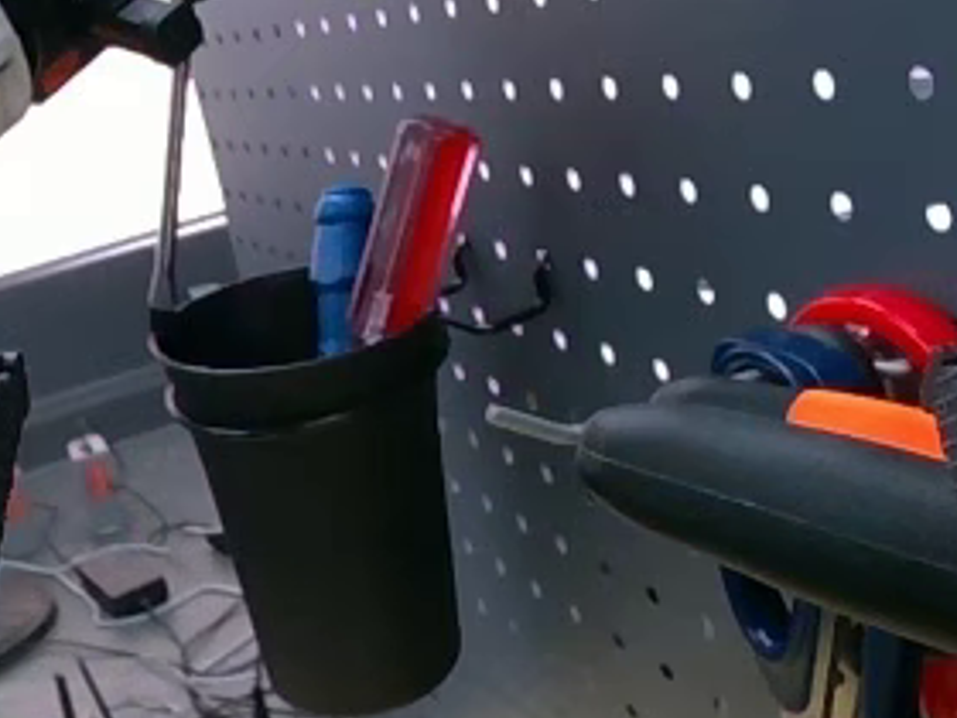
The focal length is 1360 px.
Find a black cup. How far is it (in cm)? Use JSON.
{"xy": [316, 442], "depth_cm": 34.1}
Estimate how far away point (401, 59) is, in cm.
41.5
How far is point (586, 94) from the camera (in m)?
0.32
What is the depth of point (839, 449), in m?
0.15
